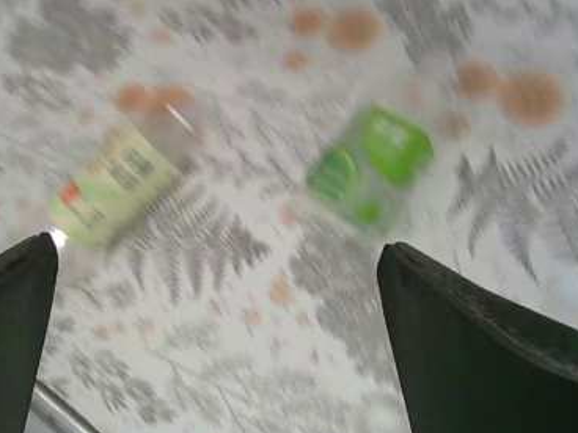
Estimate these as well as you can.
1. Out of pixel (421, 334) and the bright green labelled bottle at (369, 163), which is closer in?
Pixel (421, 334).
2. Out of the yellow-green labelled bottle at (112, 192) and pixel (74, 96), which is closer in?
The yellow-green labelled bottle at (112, 192).
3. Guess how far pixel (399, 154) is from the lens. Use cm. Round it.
About 41 cm.
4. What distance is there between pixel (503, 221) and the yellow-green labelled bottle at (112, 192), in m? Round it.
About 0.28 m.
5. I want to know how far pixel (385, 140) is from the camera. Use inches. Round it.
About 16 in.
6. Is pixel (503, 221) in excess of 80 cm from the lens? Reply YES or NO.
NO.
